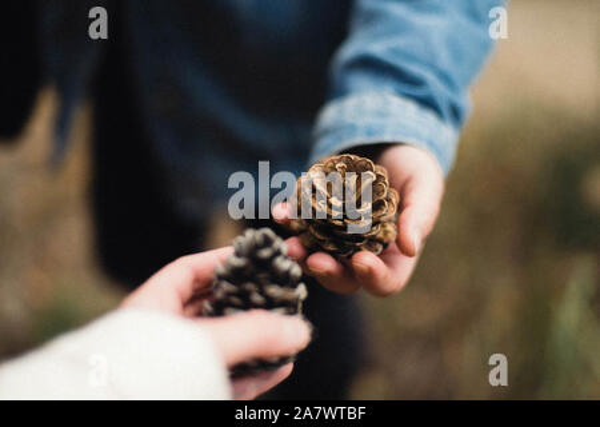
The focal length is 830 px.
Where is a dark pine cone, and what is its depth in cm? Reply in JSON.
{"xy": [258, 286], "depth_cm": 47.2}
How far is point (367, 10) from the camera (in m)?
0.678
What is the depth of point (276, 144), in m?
0.813
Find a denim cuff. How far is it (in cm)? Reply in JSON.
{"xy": [382, 126], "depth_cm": 59.5}
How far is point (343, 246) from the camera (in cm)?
51.6
